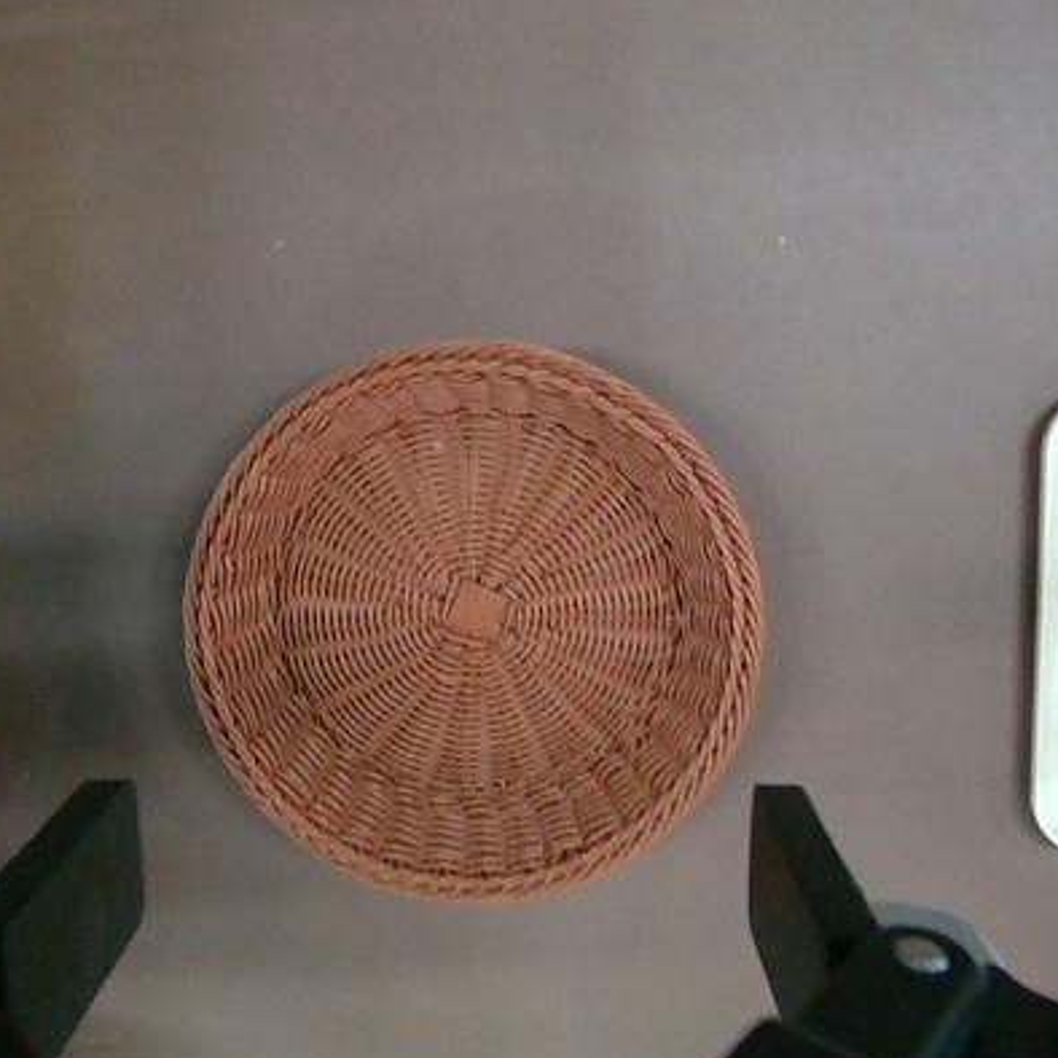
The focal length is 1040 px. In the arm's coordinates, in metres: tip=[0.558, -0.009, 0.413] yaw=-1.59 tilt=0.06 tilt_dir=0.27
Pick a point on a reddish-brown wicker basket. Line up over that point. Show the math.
Reddish-brown wicker basket: pixel (468, 613)
Where the gripper would land: (518, 486)
Error right in the picture ≈ -0.028 m
Error up in the picture ≈ -0.069 m
Picture right, in the arm's axes = (cos(yaw), sin(yaw)) = (cos(-1.59), sin(-1.59)) = (-0.019, -1.000)
Picture up, in the arm's axes = (-sin(yaw), cos(yaw)) = (1.000, -0.019)
Move = error right × picture right + error up × picture up = -0.028 × (-0.019, -1.000) + (-0.069) × (1.000, -0.019) = (-0.068, 0.029) m
New position = tip + move = (0.558, -0.009) + (-0.068, 0.029) = (0.490, 0.020) m
Length of the move = √((-0.068)² + 0.029²) = 0.074 m
Already lined up (within 0.02 m)? 0.074 ≥ 0.02, so no
